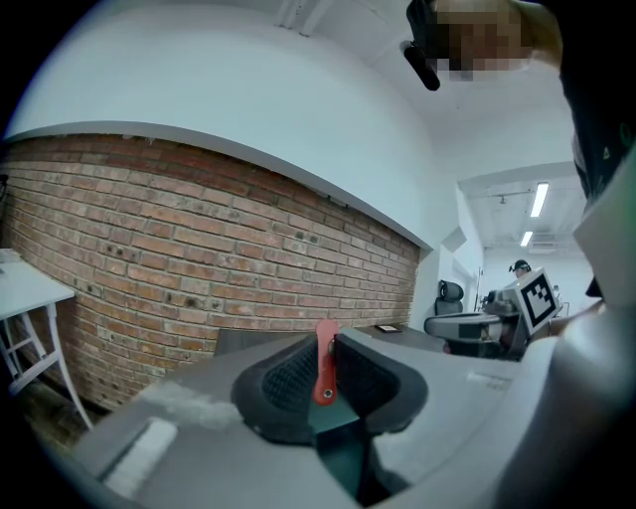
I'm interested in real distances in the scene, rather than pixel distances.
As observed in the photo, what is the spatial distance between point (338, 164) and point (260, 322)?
2.367 ft

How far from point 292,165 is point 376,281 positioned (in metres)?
0.757

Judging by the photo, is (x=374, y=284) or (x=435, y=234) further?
(x=435, y=234)

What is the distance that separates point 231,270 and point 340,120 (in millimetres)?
820

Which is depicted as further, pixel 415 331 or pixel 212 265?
pixel 415 331

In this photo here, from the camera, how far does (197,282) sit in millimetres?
435

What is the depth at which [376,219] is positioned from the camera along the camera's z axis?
2.597 ft

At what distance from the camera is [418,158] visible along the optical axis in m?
0.901

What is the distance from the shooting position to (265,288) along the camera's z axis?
1.838 feet

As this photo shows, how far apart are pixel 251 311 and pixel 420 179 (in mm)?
1328

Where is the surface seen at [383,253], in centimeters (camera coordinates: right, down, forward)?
(40.1, -3.7, 89.8)

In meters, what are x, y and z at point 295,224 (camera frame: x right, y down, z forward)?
(-0.100, -0.146, 0.617)

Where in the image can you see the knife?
[324, 365]

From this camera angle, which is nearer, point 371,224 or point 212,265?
point 212,265

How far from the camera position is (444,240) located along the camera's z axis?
98.1 centimetres

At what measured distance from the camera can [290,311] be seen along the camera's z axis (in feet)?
2.005

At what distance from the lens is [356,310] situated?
79.5 cm

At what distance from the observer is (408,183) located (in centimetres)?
81.6
